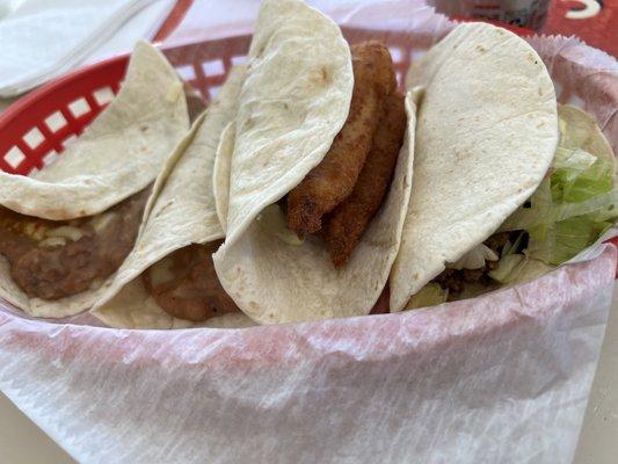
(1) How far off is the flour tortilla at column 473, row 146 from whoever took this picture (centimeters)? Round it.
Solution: 42
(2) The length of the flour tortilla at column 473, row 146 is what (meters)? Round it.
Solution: 0.13
